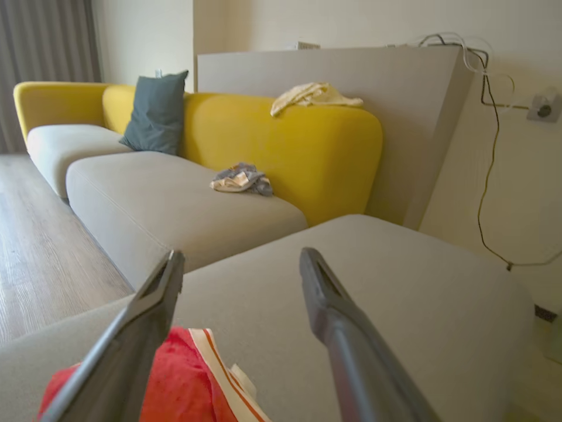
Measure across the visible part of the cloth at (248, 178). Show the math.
Real span ≈ 18.2 cm
Endpoints: (216, 175), (269, 180)
Span in pixels = √((269 - 216)² + (180 - 175)²) = 53 px
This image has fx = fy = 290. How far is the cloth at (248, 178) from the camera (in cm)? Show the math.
Distance = focal length × real span / span in pixels = 290 × 18.2 / 53 = 99.6 cm
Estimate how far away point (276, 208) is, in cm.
90.6
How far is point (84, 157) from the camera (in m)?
1.46
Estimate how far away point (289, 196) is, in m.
1.00
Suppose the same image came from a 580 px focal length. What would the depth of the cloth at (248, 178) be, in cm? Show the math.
Distance = focal length × real span / span in pixels = 580 × 18.2 / 53 = 199.2 cm
